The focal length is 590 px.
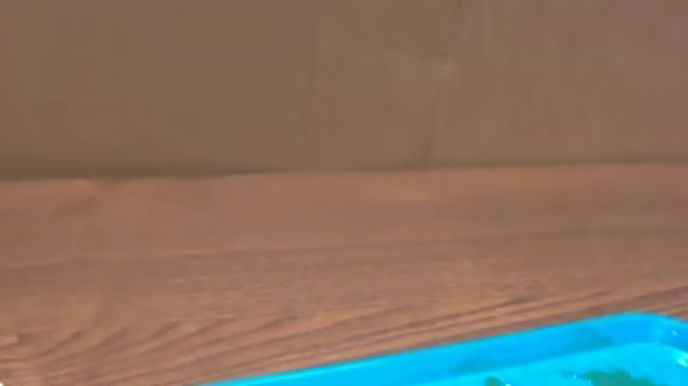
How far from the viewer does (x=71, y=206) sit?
0.52 meters

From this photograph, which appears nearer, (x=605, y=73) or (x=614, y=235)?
(x=614, y=235)

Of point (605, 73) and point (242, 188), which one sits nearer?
point (242, 188)

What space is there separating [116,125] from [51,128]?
6.3 centimetres

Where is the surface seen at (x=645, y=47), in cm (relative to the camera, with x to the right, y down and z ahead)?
(33.3, -16.0, 70.0)

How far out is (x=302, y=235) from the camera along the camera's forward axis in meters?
0.52

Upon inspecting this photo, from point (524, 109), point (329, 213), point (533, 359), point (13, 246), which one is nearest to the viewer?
point (533, 359)

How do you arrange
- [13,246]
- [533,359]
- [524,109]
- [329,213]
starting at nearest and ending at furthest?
1. [533,359]
2. [13,246]
3. [329,213]
4. [524,109]

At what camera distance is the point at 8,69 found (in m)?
0.52

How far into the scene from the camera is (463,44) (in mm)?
633

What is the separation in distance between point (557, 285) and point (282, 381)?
0.26 m

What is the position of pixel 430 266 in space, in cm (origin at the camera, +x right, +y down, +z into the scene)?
(7.0, 6.1, 48.7)

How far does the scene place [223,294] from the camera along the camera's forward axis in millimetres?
421

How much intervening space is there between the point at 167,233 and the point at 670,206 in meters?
0.52

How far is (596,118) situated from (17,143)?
640 mm

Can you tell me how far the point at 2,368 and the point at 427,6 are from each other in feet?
1.61

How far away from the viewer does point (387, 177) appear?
0.65 meters

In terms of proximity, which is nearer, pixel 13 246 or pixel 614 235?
pixel 13 246

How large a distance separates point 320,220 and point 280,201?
5.2 cm

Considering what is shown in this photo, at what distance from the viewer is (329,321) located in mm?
405

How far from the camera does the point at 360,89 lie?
62.2 cm

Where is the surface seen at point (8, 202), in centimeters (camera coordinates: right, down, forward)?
(-31.3, 0.8, 51.7)

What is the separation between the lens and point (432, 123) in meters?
0.67
